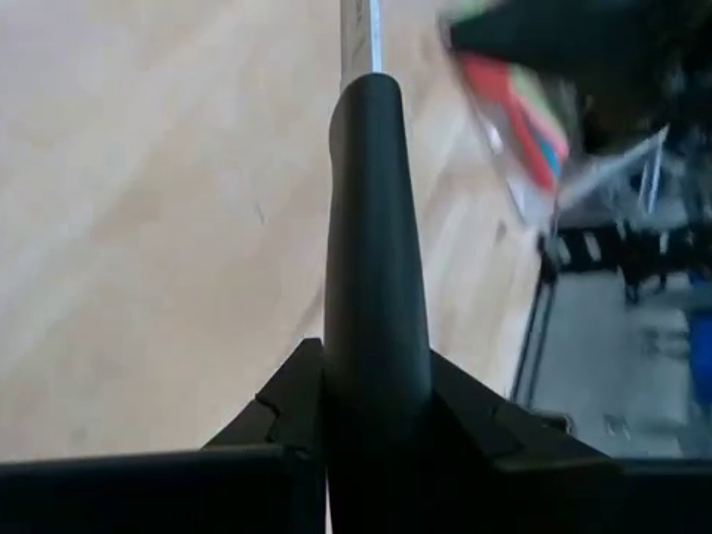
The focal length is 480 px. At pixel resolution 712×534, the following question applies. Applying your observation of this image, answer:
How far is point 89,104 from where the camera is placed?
0.612 ft

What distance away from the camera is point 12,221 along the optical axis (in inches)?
6.31

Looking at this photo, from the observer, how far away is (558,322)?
2855mm

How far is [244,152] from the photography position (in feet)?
0.80

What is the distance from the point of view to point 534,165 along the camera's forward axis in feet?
1.74

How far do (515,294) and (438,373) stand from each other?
0.41 meters

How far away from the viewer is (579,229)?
732 mm

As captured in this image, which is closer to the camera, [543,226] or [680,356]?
[543,226]

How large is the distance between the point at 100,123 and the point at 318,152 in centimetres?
12.7

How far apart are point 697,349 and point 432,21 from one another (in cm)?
394.9

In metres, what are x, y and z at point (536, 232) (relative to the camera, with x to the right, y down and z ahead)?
(0.191, -0.037, 0.526)

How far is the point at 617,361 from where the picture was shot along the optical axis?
360.8cm

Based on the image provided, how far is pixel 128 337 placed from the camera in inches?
7.31

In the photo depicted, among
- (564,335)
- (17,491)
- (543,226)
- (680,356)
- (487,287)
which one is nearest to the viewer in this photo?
(17,491)

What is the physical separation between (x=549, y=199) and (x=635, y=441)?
3.57 metres

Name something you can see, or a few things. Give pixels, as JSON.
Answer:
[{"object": "blade", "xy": [358, 28]}]

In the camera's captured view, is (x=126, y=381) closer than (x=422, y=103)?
Yes

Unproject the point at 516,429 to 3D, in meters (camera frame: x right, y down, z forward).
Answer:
(0.022, 0.022, 0.066)
